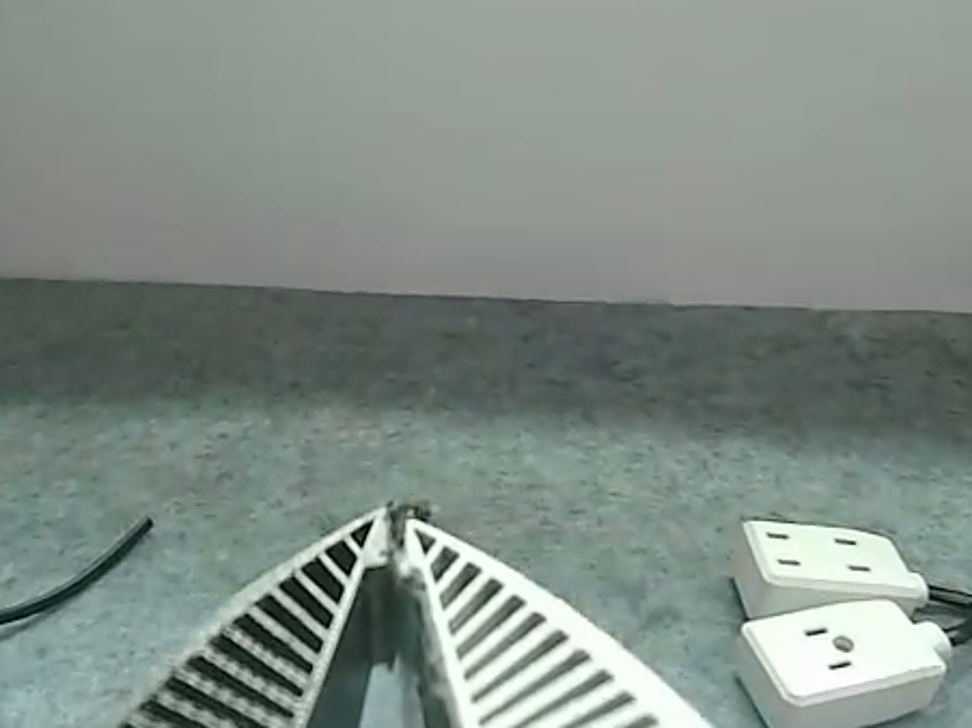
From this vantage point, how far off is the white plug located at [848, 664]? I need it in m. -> around 0.265 metres
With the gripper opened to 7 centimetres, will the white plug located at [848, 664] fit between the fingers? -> yes
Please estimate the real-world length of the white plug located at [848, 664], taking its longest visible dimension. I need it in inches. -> around 2.3 inches
